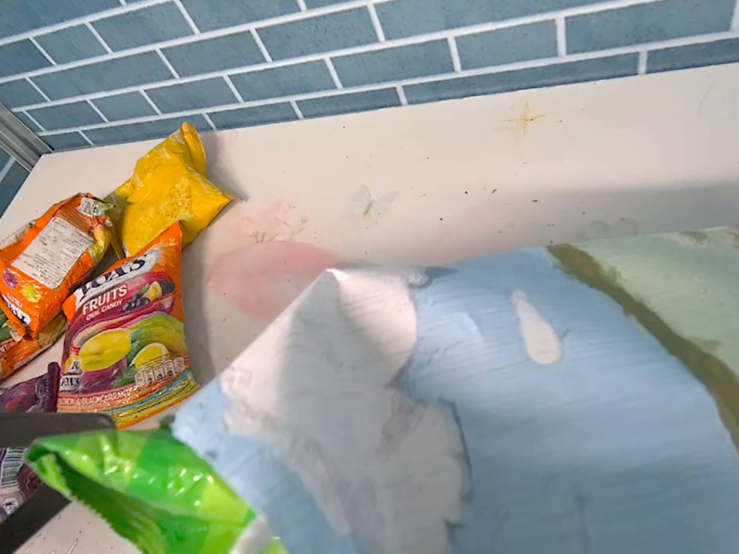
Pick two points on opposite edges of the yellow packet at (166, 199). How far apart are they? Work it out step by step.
Physical size ≈ 9.9 cm
Endpoints: (137, 162), (196, 237)
Size in the image = √((196 − 137)² + (237 − 162)²) = 95 px
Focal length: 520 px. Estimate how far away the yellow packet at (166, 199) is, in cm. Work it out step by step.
Distance = focal length × physical size / size in the image = 520 × 9.9 / 95 = 54.2 cm
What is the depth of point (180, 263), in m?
0.47
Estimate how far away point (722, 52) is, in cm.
41.5
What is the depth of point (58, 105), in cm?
65.5
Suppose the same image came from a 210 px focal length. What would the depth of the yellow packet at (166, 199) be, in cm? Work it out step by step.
Distance = focal length × physical size / size in the image = 210 × 9.9 / 95 = 21.9 cm
